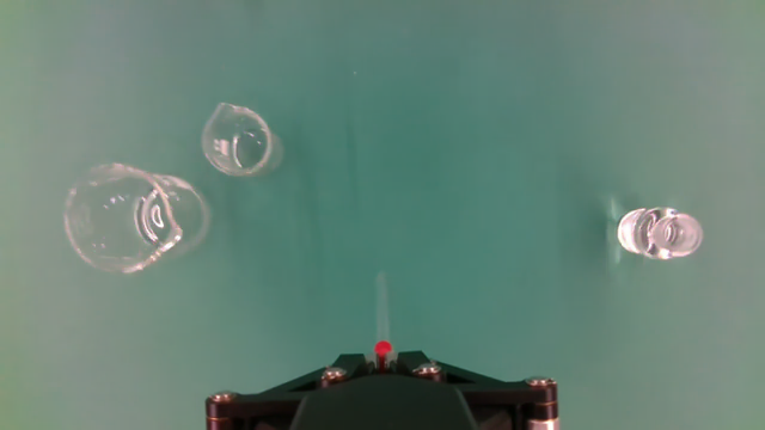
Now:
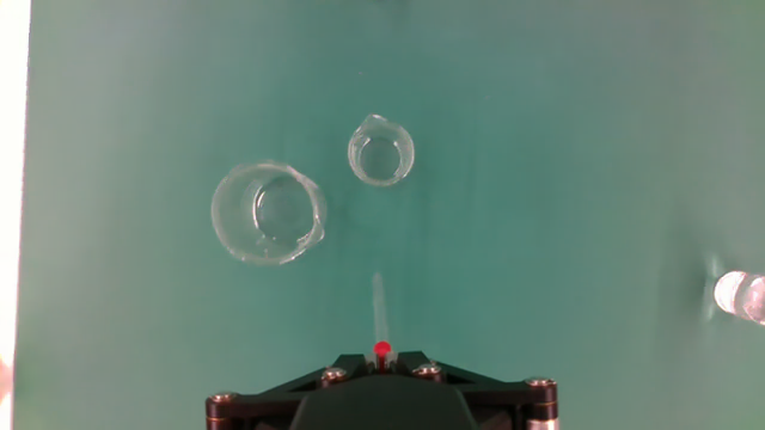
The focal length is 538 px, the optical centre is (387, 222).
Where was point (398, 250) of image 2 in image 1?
[285, 238]
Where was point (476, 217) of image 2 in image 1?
[359, 193]
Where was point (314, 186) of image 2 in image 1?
[183, 186]
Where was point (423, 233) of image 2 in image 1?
[308, 218]
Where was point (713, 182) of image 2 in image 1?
[596, 119]
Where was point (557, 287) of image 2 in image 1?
[453, 251]
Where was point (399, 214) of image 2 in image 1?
[281, 202]
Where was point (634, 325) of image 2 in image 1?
[538, 279]
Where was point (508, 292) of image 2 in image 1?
[404, 264]
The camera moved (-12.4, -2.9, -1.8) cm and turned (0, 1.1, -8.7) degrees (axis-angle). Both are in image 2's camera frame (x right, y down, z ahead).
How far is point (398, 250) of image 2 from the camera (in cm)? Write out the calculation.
Match in image 1: (285, 238)
Lens distortion: small
Corrected for the turn = (285, 238) rotated by (0, -1.1, 8.7) degrees = (273, 222)
Shift in x = 273 - 398 = -125 px
Pixels from centre = 273 - 387 = -114 px
Depth = (focal length * move right - pixels from centre * move ahead) / shift = (538 * (-12.4) - (-114) * (-1.8)) / (-125) = (-6671.2 - 205.2) / (-125) = -6876.4 / (-125) = 55.0 cm
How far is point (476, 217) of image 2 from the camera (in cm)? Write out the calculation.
Match in image 1: (359, 193)
Lens distortion: small
Corrected for the turn = (359, 193) rotated by (0, -1.1, 8.7) degrees = (353, 188)
Shift in x = 353 - 476 = -123 px
Pixels from centre = 353 - 387 = -34 px
Depth = (focal length * move right - pixels from centre * move ahead) / shift = (538 * (-12.4) - (-34) * (-1.8)) / (-123) = (-6671.2 - 61.2) / (-123) = -6732.4 / (-123) = 54.7 cm
